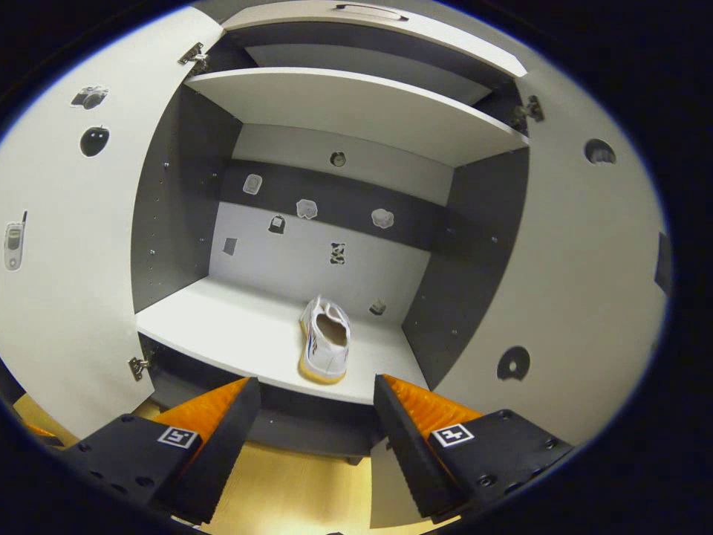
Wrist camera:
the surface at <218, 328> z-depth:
32 cm
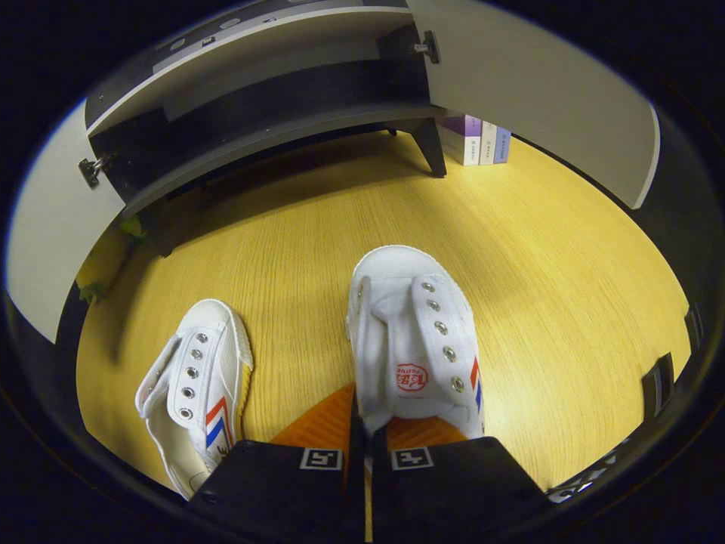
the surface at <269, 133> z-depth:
22 cm
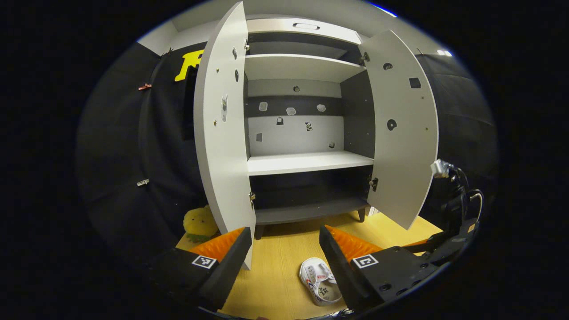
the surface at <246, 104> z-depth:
58 cm
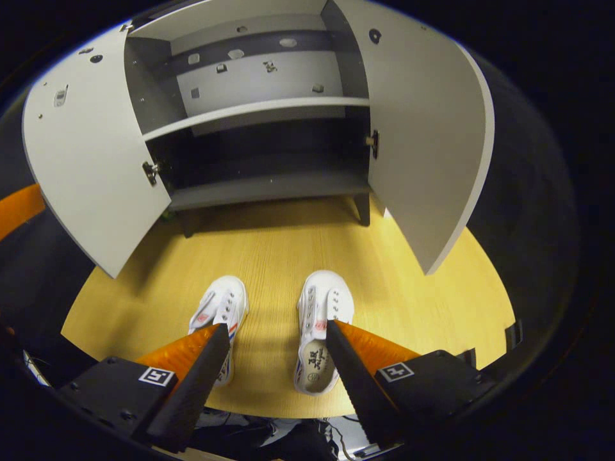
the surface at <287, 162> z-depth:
53 cm
